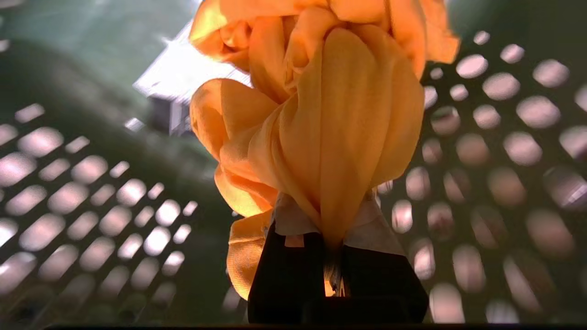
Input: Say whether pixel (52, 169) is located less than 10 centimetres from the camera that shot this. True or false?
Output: false
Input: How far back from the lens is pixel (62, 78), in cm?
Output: 24.8
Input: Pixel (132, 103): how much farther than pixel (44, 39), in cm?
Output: 4.7
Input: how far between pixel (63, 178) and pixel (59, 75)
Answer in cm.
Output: 8.5
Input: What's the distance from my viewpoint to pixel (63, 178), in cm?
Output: 24.1
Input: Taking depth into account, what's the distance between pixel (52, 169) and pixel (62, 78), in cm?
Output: 7.6
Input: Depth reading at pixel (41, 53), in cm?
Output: 23.4
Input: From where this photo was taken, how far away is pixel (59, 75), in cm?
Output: 24.6
